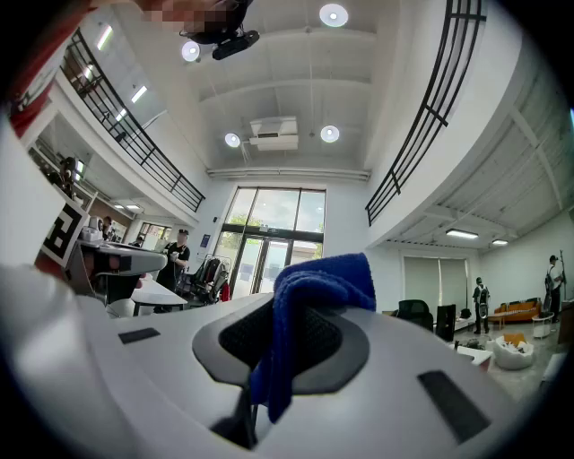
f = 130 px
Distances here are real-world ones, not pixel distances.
Euclidean the point at (279, 119)–the point at (239, 125) ... 1.6 metres
camera depth of the point at (270, 107) ... 3.3 metres
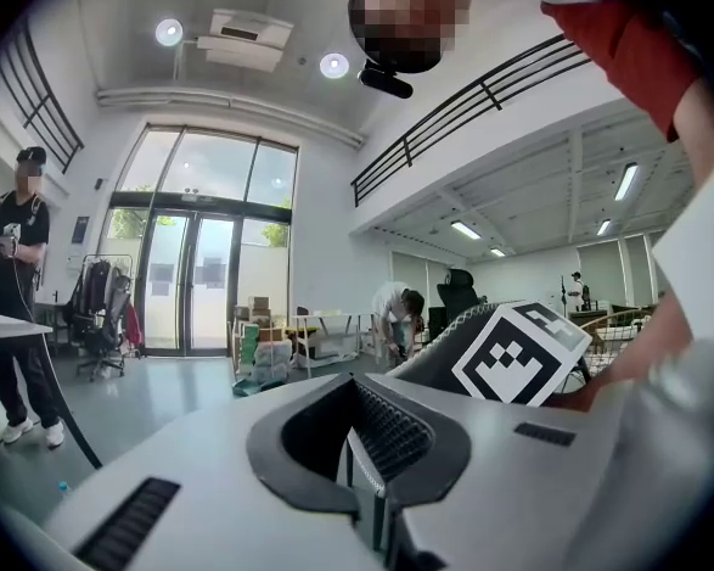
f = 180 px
Euclidean the point at (449, 255)–the point at (431, 196) ... 3.7 metres
camera depth of the point at (388, 258) ... 4.3 metres
